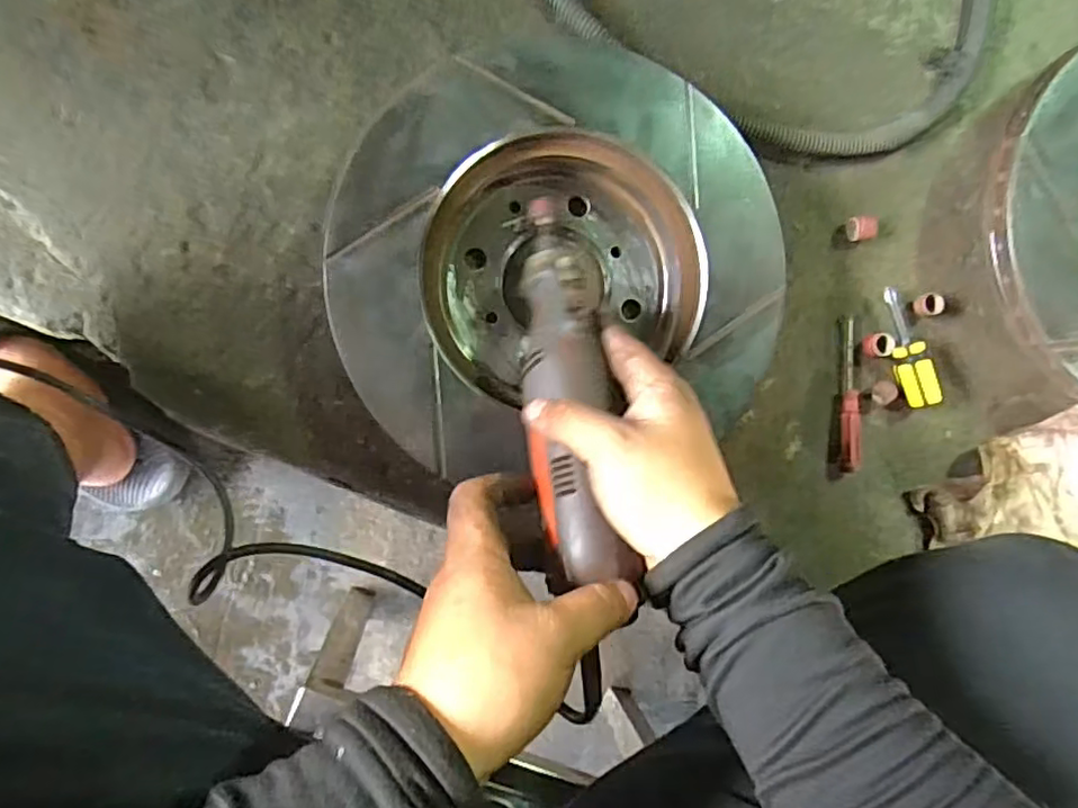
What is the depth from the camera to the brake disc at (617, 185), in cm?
39.8
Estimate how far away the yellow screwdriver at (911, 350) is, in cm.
45.0
